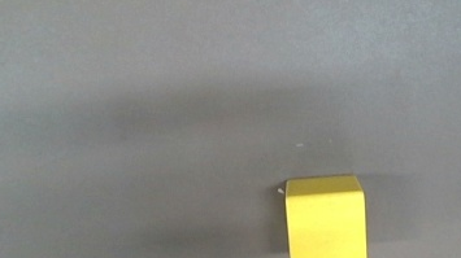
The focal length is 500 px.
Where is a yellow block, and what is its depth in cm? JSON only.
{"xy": [323, 206], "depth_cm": 32.6}
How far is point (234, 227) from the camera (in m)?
0.375
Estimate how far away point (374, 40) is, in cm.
34.1
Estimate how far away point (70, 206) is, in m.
0.371
